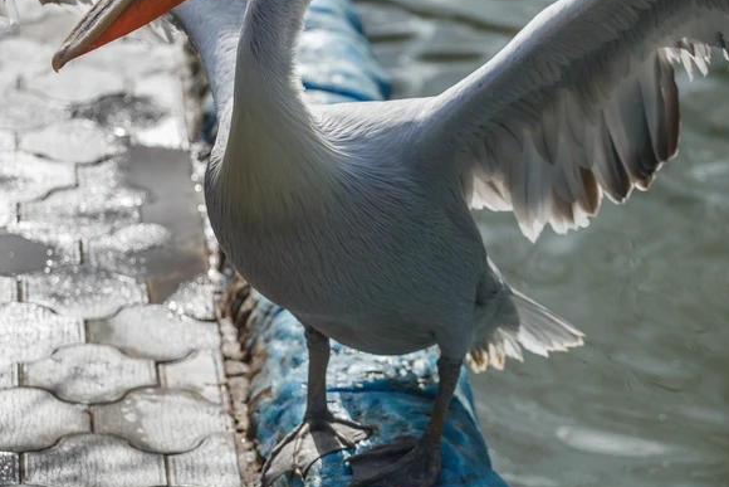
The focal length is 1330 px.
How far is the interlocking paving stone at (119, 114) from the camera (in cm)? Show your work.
Edge pixels: (70, 108), (168, 115)
Actual size ≈ 33.0 cm
Size in pixels = √((168 − 70)² + (115 − 108)²) = 98 px
Depth = focal length × actual size ÷ size in pixels = 1330 × 33.0 ÷ 98 = 447.9 cm
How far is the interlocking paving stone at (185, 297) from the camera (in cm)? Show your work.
Edge pixels: (161, 303), (213, 303)
Actual size ≈ 14.2 cm
Size in pixels = 213 − 161 = 52 px
Depth = focal length × actual size ÷ size in pixels = 1330 × 14.2 ÷ 52 = 363.2 cm
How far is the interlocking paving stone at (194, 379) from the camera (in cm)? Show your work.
Edge pixels: (159, 376), (221, 376)
Actual size ≈ 15.4 cm
Size in pixels = 221 − 159 = 62 px
Depth = focal length × actual size ÷ size in pixels = 1330 × 15.4 ÷ 62 = 330.4 cm
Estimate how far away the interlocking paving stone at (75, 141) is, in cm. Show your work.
Edge pixels: (21, 135), (117, 149)
Actual size ≈ 31.3 cm
Size in pixels = √((117 − 21)² + (149 − 135)²) = 97 px
Depth = focal length × actual size ÷ size in pixels = 1330 × 31.3 ÷ 97 = 429.2 cm
